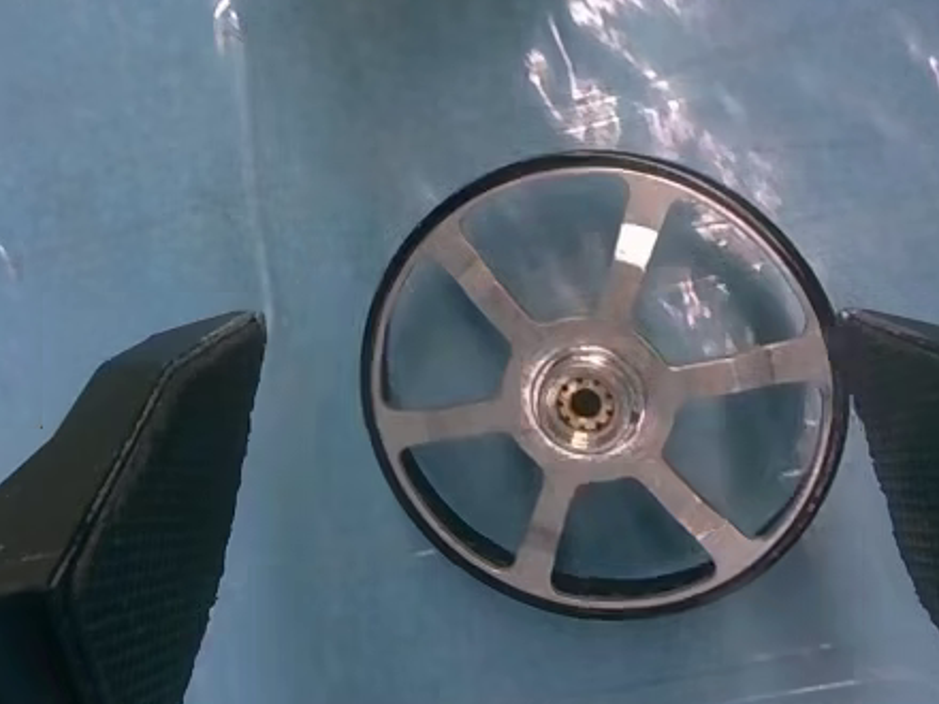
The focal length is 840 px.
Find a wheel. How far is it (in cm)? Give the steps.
Pixel: (592, 391)
Edge pixels: (603, 154), (603, 615)
Size in pixels = 615 - 154 = 461 px
Real size ≈ 7.7 cm
Depth = focal length × real size / size in pixels = 840 × 7.7 / 461 = 14.0 cm
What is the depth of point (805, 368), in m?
0.129
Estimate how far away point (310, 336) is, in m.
0.181
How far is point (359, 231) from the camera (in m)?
0.182
